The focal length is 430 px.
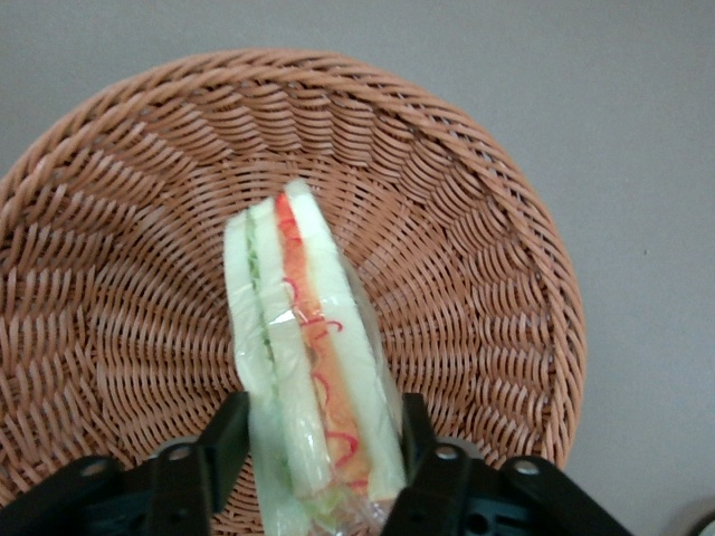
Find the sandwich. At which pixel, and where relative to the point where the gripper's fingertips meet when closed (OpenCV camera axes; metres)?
(313, 369), offset (-0.005, -0.018, -0.009)

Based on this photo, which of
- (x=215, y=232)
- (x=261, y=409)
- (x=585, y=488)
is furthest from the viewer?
(x=585, y=488)

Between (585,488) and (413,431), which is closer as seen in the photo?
(413,431)

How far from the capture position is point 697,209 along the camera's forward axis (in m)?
0.260

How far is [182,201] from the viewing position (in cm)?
23.0

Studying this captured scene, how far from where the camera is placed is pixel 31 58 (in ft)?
0.759

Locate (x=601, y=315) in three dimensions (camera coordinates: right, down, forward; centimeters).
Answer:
(14.8, 2.6, 26.5)

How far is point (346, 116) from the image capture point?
202 millimetres

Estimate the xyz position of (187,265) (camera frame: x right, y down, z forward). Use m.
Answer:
(-0.094, -0.005, 0.234)

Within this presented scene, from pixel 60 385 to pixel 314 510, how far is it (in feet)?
0.555

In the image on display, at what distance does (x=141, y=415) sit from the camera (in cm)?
24.2

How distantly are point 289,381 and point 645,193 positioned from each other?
23.8cm

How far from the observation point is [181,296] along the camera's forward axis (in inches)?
9.31

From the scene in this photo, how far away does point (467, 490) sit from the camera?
0.332 feet

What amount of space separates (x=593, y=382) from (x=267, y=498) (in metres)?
0.216

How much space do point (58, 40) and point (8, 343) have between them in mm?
160

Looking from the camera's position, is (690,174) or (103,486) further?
(690,174)

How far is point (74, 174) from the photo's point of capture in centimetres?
19.5
